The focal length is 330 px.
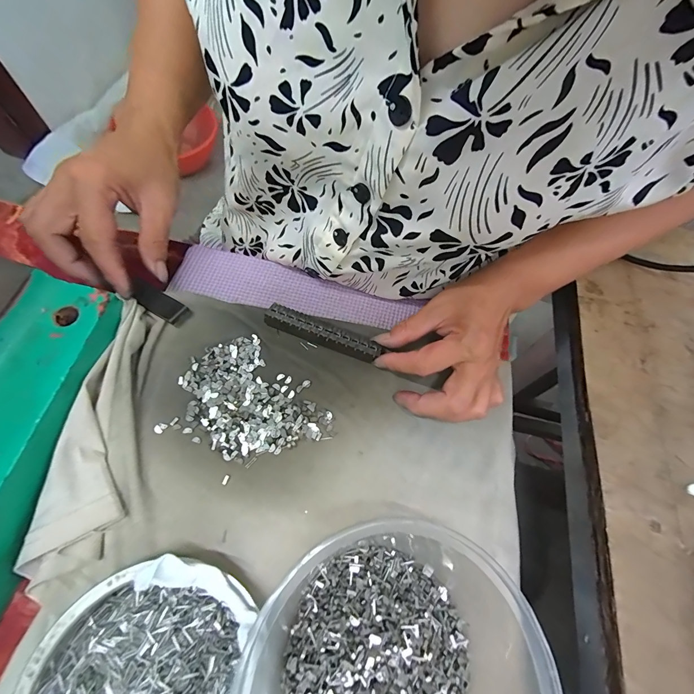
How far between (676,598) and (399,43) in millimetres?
351

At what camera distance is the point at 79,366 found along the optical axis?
0.214 m

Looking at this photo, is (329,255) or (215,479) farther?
(329,255)

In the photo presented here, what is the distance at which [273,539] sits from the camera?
22.1 centimetres

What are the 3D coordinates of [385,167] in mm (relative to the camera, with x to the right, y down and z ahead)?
(21, -97, 180)

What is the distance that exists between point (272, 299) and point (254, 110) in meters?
0.140

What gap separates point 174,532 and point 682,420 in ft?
1.238

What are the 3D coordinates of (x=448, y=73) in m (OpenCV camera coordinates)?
(0.045, -0.123, 0.149)

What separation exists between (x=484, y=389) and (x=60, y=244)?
31.2 cm

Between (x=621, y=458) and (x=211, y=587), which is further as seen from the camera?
(x=621, y=458)

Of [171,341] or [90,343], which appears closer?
[90,343]

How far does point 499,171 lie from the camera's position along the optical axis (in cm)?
16.5

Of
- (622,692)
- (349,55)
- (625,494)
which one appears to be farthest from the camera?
(625,494)

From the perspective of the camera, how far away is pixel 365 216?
21.6 centimetres

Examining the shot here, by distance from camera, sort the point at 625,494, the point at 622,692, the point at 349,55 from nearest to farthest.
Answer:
the point at 349,55 → the point at 622,692 → the point at 625,494

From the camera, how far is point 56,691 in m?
0.177

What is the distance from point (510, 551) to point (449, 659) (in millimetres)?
84

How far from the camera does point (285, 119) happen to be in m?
0.191

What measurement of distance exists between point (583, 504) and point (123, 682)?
31.1cm

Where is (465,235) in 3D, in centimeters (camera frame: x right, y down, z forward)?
(7.0, -6.6, 19.6)

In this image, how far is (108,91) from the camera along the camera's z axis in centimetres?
138.5

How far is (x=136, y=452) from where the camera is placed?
221 mm

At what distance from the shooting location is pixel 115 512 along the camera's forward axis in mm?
202
